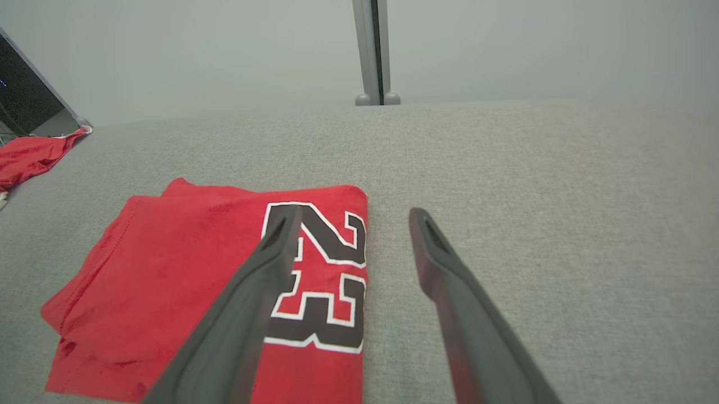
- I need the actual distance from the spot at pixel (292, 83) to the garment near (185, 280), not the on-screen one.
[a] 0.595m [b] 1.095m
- [a]
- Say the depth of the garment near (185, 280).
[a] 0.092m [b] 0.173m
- [b]
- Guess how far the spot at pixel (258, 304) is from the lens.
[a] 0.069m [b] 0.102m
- [a]
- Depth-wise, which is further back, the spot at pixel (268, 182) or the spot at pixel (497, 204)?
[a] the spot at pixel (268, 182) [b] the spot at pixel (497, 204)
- [a]
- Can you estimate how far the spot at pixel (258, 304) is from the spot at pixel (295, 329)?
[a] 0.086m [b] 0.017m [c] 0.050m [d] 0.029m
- [a]
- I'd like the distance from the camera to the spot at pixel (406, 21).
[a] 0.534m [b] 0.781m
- [a]
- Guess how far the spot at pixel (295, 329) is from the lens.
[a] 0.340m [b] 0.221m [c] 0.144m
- [c]
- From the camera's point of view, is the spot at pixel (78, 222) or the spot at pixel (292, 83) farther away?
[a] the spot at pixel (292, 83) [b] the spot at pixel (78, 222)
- [a]
